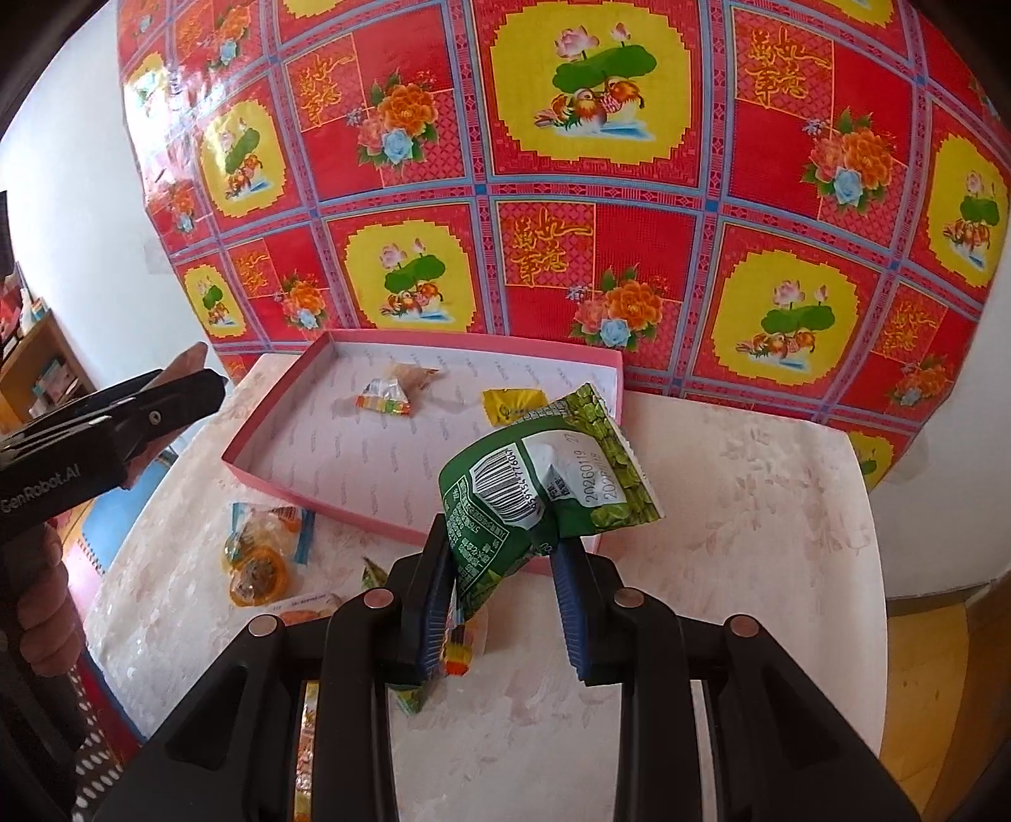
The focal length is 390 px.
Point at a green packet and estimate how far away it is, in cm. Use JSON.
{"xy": [556, 475], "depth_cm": 9.4}
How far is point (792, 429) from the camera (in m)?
0.252
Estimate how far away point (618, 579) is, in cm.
8.5
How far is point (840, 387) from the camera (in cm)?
23.1
